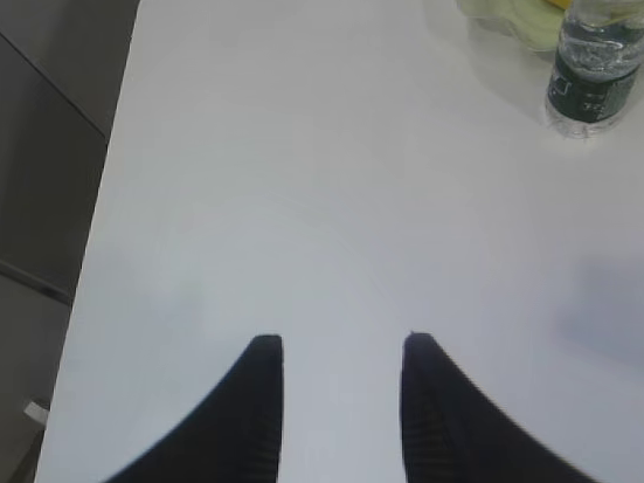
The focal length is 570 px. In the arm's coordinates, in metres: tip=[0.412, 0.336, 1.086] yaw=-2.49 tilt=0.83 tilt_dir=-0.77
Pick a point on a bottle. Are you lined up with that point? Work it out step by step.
Bottle: at (602, 49)
Spot straight below the gripper: (411, 467)
Offset right in the picture ≈ 0.149 m
Offset up in the picture ≈ 0.258 m
Picture right, in the arm's axes = (cos(yaw), sin(yaw)) = (cos(-2.49), sin(-2.49)) = (-0.795, -0.606)
Picture up, in the arm's axes = (-sin(yaw), cos(yaw)) = (0.606, -0.795)
Move = offset right * picture right + offset up * picture up = 0.149 * (-0.795, -0.606) + 0.258 * (0.606, -0.795) = (0.038, -0.295) m
New position = tip + move = (0.412, 0.336) + (0.038, -0.295) = (0.450, 0.041) m
Length of the move = sqrt(0.038^2 + (-0.295)^2) = 0.297 m
Lined up (within 0.02 m)? 0.297 >= 0.02, so no
